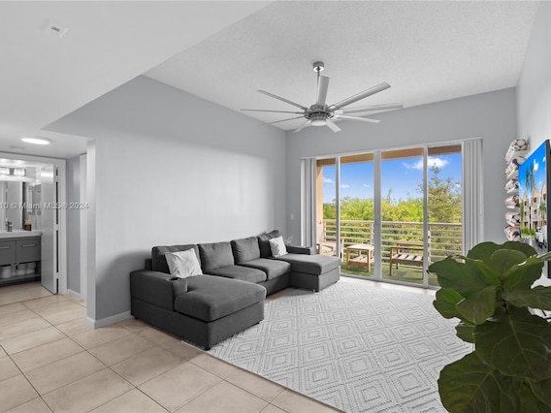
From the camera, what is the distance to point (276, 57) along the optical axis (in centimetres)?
341

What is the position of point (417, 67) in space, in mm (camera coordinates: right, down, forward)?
(1772, -1734, 3702)

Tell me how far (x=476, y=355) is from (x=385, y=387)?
5.85ft

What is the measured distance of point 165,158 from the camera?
417 cm

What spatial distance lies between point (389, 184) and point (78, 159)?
5.25m

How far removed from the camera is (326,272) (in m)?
5.00

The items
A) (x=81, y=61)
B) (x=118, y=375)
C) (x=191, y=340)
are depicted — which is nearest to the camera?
(x=81, y=61)

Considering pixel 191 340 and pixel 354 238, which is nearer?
pixel 191 340

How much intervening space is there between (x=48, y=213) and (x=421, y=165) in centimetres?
644

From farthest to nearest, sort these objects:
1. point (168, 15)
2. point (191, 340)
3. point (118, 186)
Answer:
point (118, 186) > point (191, 340) > point (168, 15)

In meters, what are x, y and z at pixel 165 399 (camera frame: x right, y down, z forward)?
(-0.80, 1.41, 2.15)

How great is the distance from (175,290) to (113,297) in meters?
1.01

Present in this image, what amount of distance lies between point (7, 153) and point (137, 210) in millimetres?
2109

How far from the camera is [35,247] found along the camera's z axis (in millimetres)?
5309

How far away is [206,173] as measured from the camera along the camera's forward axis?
4.82m

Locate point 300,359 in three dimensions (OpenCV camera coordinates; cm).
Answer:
(23, 142, 274)

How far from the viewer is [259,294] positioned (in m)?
3.43

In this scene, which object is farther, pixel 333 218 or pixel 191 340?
pixel 333 218

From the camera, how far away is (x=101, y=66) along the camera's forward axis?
1726mm

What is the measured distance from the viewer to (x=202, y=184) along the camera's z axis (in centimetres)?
477

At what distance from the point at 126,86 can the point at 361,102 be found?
354cm

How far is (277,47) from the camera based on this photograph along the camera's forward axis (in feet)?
10.4

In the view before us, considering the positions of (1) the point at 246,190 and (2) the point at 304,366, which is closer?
(2) the point at 304,366
